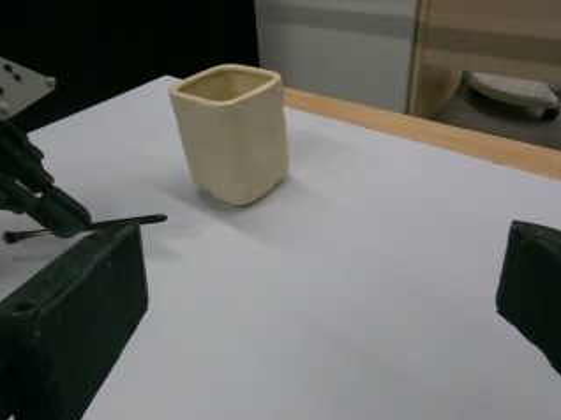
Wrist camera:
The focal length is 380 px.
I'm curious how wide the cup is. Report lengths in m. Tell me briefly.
Maybe 0.10 m.
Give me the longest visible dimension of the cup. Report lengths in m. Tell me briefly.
0.13 m, roughly.
